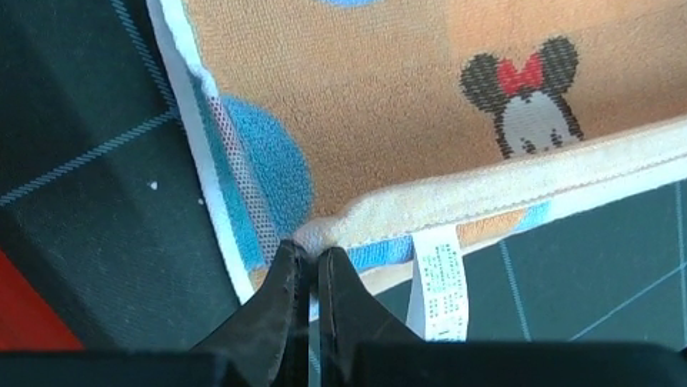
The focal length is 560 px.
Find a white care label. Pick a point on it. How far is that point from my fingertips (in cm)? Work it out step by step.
Where the fingertips would meet: at (314, 256), depth ≈ 14.9 cm
White care label: at (443, 287), depth ≈ 16.4 cm
Ahead = object depth − fingertip depth = 16.4 − 14.9 = 1.5 cm
Right of the fingertips ≈ 3.7 cm
Down from the fingertips ≈ 1.1 cm
Distance = √(ahead² + right² + down²) = √(1.5² + 3.7² + 1.1²) = 4.1 cm
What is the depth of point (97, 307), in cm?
20.7
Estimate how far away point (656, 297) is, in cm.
33.0
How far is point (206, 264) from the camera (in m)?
0.217
